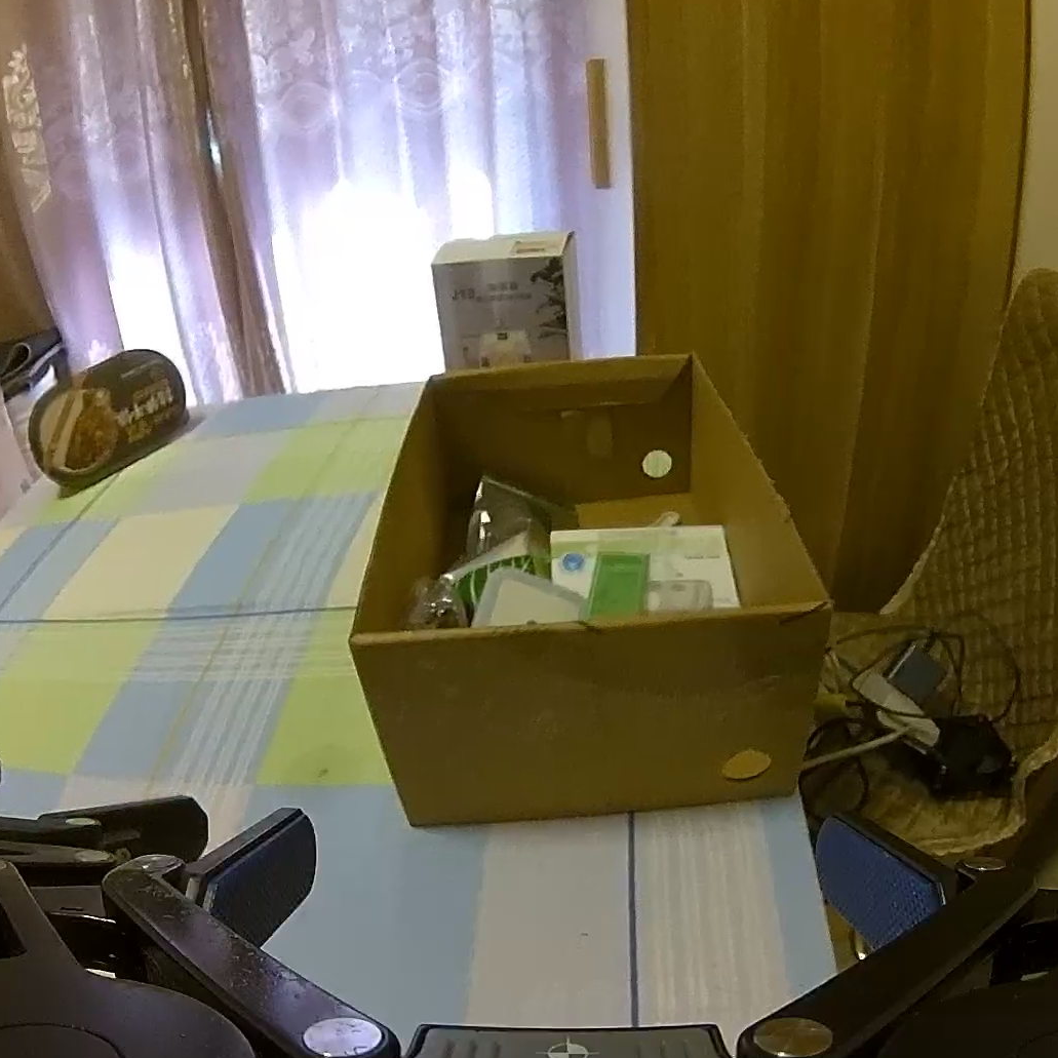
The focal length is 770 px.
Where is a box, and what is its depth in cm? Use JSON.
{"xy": [633, 711], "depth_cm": 35.0}
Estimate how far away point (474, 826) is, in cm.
40.2
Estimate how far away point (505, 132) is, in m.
1.37
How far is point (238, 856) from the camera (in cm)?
10.1
